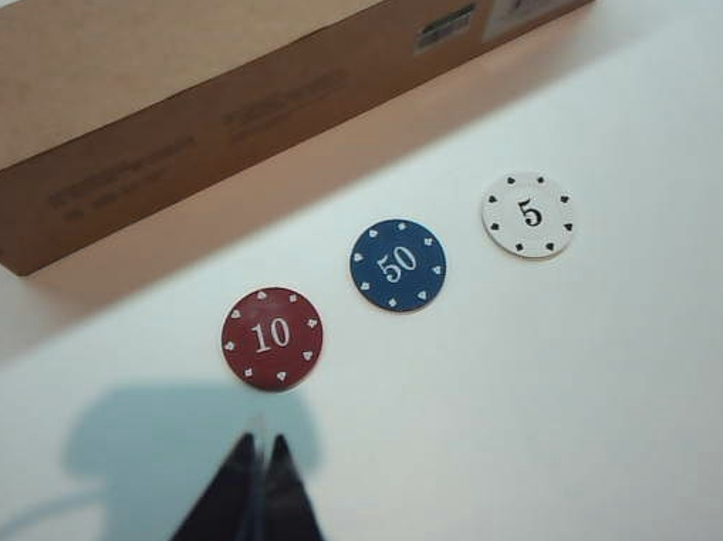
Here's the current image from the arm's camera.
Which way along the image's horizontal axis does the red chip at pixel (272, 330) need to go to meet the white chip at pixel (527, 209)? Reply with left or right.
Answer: Right
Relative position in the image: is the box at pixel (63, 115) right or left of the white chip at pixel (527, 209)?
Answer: Left
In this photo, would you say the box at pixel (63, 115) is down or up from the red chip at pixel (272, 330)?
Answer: Up
